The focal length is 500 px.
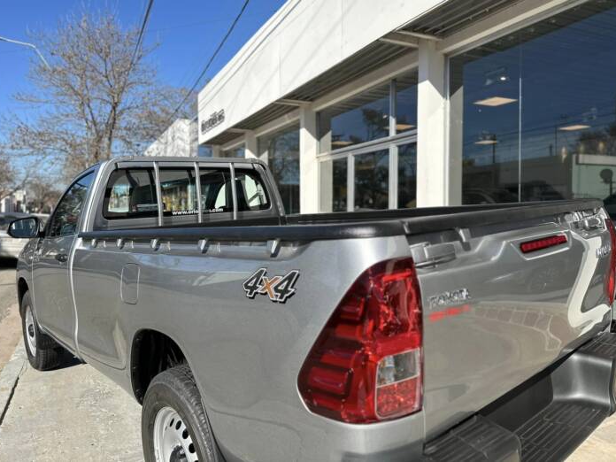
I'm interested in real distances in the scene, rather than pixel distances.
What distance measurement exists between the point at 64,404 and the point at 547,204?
402cm

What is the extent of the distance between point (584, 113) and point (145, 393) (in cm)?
666

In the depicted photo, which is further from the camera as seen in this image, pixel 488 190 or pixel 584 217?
pixel 488 190

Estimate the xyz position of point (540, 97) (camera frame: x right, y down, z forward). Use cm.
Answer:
(331, -190, 714)

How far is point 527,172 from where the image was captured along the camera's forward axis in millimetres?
7297

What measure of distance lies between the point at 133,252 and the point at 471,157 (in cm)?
646

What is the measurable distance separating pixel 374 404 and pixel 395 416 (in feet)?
0.30

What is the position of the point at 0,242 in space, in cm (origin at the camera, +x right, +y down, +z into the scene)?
(-803, 29, 1314)

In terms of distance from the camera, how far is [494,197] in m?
7.76

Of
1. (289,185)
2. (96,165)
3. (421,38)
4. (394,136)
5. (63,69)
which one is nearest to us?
(96,165)

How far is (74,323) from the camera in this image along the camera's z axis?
3.67m

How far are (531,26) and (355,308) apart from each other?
6.54 meters

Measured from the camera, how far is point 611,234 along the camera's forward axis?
9.39ft

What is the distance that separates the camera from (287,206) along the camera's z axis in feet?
49.6

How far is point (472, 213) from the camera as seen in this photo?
1.90 m

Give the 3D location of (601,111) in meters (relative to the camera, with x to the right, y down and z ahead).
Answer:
(3.86, -1.58, 6.59)

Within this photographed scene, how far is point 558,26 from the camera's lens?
650cm

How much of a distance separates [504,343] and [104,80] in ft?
67.3

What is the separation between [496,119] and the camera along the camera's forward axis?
7732 mm

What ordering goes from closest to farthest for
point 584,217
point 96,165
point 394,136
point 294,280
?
1. point 294,280
2. point 584,217
3. point 96,165
4. point 394,136

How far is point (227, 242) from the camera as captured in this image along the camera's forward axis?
2025 millimetres

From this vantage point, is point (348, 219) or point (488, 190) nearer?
point (348, 219)

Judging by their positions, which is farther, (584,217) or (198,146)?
(198,146)
